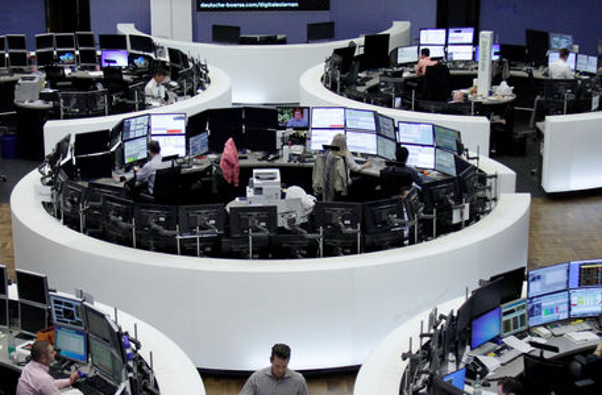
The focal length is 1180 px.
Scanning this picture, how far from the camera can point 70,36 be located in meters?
18.4

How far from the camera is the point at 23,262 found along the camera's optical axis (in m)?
10.8

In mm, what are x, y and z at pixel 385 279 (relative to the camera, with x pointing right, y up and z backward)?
(695, -680, -9778)

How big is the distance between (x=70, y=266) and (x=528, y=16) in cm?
1261

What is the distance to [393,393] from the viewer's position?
297 inches

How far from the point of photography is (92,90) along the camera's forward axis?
16445 mm

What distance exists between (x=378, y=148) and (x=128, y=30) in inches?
296

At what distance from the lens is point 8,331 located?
29.8 feet

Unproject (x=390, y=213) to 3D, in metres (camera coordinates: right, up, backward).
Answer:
(0.77, -0.14, -10.22)

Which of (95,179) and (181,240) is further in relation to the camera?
(95,179)

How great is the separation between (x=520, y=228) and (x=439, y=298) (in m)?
1.35

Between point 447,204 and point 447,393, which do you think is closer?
point 447,393

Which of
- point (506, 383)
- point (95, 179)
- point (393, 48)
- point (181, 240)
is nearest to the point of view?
point (506, 383)

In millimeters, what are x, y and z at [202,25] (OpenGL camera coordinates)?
(-1671, 2907, -20050)

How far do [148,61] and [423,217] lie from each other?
7.97 metres

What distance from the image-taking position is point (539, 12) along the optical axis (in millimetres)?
20591

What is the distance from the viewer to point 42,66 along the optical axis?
17.6 meters

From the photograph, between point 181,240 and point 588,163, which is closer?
point 181,240

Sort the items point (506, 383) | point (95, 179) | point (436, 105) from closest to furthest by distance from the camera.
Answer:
point (506, 383), point (95, 179), point (436, 105)

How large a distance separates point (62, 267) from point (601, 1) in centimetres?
1320

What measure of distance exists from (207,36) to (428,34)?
4.08 metres

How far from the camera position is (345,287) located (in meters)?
9.67

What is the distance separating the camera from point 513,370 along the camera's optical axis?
8526 millimetres
